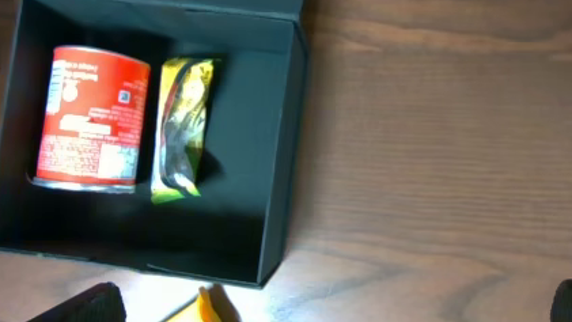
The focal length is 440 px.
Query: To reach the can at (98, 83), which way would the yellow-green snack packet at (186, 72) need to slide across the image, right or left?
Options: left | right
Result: left
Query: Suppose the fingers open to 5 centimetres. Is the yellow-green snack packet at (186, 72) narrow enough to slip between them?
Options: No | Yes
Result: Yes
